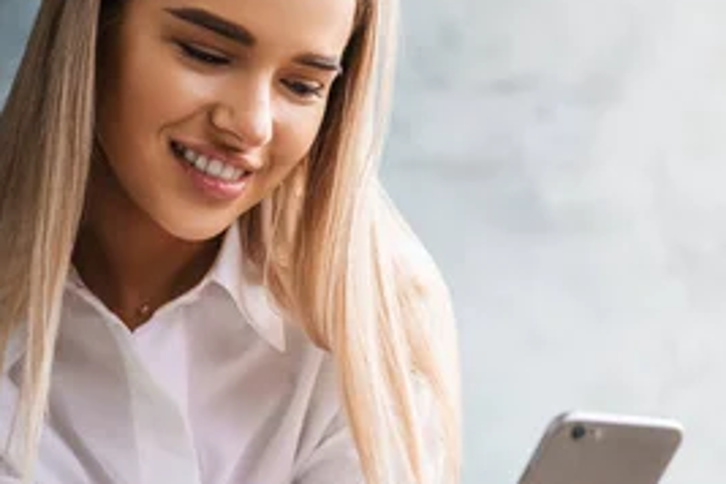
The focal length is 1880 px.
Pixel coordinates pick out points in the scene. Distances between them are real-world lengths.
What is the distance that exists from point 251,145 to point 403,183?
115 cm

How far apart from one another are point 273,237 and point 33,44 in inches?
9.4

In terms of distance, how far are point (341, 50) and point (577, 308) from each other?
47.7 inches

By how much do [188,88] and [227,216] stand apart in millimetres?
104

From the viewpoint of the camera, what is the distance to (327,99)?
143cm

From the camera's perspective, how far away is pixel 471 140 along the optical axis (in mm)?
2527

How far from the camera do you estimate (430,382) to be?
144cm

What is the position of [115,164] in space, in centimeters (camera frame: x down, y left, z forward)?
(-6, 18, 140)

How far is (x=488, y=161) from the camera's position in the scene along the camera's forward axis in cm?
253

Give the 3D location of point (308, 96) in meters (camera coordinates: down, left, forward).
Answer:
(-0.11, 0.04, 1.38)

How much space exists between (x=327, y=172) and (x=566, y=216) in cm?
116

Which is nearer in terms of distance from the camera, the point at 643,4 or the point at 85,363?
the point at 85,363

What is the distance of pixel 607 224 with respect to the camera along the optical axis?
2.57 metres

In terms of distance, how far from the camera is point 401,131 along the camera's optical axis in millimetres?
2495

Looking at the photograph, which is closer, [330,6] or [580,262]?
[330,6]

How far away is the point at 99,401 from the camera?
55.0 inches

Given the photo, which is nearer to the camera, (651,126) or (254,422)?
(254,422)

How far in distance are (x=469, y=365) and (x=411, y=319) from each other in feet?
3.38

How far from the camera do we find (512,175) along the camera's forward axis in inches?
99.9

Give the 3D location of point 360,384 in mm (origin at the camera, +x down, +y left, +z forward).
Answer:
(103, 2, 1359)

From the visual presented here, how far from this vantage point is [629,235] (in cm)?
258
